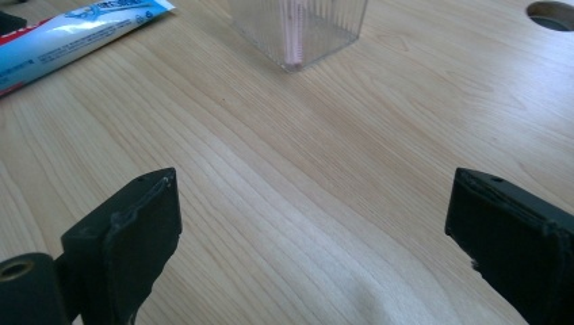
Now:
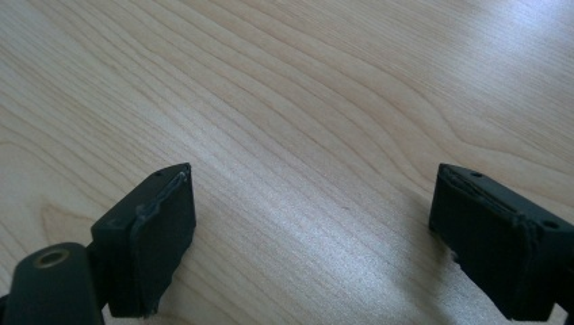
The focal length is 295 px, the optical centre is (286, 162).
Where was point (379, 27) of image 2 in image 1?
[402, 197]
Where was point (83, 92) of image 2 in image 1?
hidden
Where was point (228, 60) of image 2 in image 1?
[276, 224]
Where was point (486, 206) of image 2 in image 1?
on the gripper
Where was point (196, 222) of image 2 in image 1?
on the gripper
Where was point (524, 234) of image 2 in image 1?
on the gripper
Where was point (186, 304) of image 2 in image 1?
out of view
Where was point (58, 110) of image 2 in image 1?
hidden
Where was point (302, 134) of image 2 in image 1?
[333, 308]
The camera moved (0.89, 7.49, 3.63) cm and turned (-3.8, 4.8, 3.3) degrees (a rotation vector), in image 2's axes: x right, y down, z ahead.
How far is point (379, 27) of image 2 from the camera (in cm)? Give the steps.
In image 1: (402, 197)
Lens distortion: small
Without the rotation = (402, 197) rotated by (3.8, -4.8, -3.3) degrees = (375, 171)
Disparity in y = 171 - 27 = 144 px
Pixels from centre = 171 - 162 = 9 px
Depth = (focal length * move down - pixels from centre * move ahead) / disparity = (295 * 7.49 - 9 * 3.63) / 144 = (2209.55 - 32.67) / 144 = 2176.88 / 144 = 15.1 cm
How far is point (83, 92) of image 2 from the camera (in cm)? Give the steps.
In image 1: hidden, so can't triangulate
Depth: about 13.2 cm
